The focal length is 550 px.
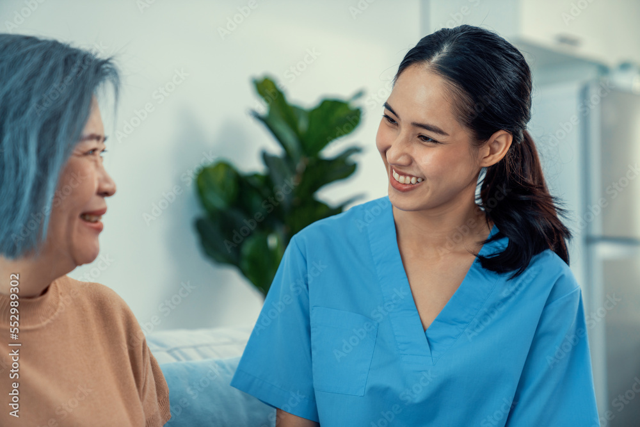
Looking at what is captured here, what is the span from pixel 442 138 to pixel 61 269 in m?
0.67

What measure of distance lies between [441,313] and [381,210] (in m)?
0.27

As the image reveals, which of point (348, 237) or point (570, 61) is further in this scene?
point (570, 61)

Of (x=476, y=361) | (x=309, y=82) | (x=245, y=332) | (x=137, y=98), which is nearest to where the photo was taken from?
(x=476, y=361)

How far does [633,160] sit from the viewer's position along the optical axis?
8.79 feet

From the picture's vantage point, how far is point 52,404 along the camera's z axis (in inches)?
26.3

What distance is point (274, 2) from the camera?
2637 mm

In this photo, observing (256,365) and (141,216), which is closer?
(256,365)

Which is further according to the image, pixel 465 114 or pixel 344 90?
pixel 344 90

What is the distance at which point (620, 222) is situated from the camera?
2.64 metres

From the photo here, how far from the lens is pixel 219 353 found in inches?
49.1

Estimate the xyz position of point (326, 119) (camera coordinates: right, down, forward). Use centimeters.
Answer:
(3, -39, 231)

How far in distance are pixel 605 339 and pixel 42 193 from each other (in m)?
2.59

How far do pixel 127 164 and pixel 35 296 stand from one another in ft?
5.20

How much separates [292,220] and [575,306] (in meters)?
1.40

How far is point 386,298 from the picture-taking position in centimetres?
110

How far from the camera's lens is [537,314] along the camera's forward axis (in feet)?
3.44

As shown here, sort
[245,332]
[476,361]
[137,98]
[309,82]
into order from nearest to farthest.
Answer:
[476,361]
[245,332]
[137,98]
[309,82]

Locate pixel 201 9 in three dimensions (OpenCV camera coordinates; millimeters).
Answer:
(-511, -875, 2387)

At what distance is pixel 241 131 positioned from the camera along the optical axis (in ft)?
8.45

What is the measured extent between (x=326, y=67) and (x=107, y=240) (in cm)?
144

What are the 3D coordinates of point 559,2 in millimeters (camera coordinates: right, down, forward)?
(1260, -1114, 2926)

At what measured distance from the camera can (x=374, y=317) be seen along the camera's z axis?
3.57 feet
